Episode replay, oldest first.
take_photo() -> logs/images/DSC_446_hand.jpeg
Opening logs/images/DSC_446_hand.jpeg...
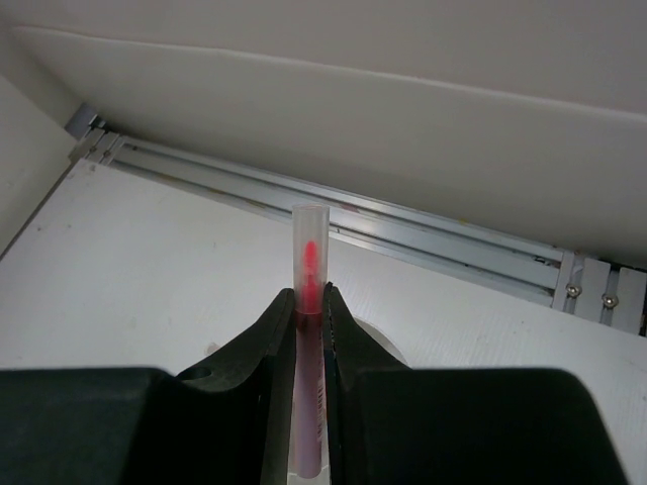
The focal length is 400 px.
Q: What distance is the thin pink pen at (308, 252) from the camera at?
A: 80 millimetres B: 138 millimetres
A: B
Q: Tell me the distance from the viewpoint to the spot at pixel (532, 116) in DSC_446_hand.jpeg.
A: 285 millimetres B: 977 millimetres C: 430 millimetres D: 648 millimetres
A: A
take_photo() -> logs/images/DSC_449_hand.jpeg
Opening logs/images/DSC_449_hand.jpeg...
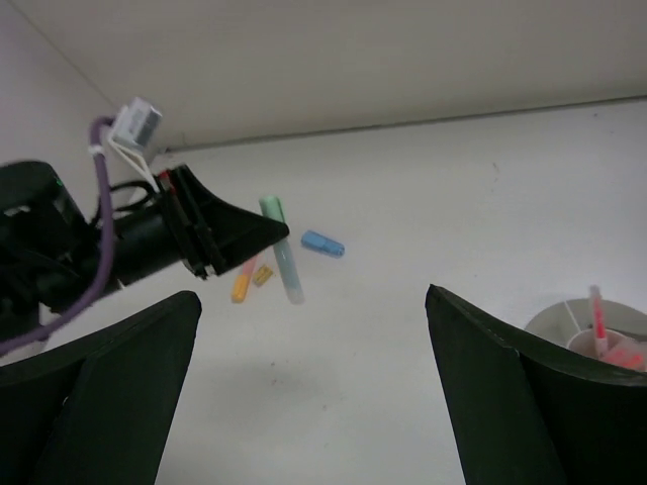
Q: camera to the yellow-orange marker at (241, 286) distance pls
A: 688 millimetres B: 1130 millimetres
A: A
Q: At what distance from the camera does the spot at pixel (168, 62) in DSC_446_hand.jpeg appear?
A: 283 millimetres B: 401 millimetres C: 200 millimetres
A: B
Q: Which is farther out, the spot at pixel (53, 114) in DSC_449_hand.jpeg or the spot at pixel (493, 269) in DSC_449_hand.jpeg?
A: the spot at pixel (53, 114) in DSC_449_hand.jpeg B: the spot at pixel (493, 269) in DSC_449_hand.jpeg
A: A
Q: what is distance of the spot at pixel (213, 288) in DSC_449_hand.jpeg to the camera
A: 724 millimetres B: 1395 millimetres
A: A
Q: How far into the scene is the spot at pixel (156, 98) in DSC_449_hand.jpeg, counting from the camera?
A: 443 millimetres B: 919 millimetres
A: B
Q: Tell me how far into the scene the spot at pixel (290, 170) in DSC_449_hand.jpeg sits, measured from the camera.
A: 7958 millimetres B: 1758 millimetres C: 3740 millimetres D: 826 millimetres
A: D
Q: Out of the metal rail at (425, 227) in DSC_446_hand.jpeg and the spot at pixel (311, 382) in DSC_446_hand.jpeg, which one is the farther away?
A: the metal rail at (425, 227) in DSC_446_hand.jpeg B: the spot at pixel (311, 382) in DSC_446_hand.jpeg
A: A
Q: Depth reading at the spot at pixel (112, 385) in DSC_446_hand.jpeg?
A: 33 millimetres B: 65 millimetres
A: A
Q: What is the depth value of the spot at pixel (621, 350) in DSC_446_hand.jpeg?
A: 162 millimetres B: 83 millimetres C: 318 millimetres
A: C
